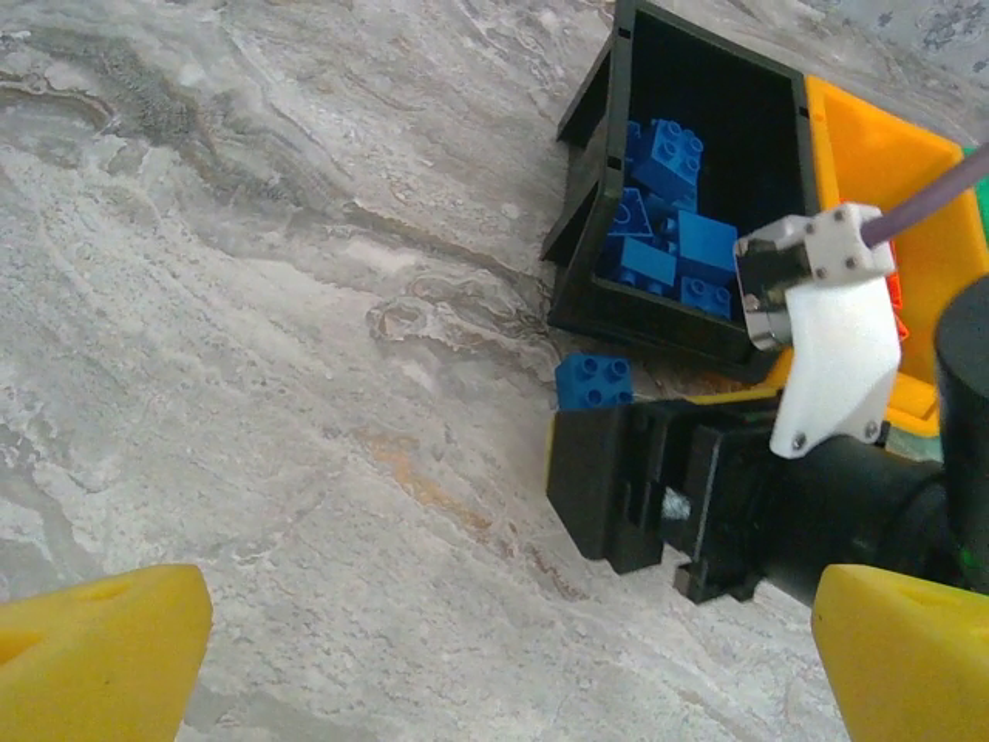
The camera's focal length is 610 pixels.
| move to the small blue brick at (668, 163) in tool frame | 0.087 m to the right, then 0.032 m up, then 0.284 m forward |
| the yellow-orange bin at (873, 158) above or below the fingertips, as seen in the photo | above |
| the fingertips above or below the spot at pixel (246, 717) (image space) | above |
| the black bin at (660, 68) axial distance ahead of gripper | 0.319 m |
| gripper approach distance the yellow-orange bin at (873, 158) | 0.334 m |
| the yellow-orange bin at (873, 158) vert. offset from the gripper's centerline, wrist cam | 0.030 m up |
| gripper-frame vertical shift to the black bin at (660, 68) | 0.080 m up |
